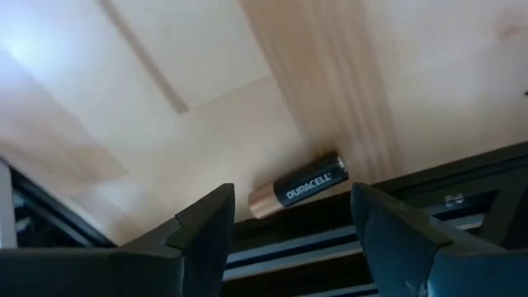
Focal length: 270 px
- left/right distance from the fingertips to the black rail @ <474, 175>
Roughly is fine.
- About 8 centimetres to the right.
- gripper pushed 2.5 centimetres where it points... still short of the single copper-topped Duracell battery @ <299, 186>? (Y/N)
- N
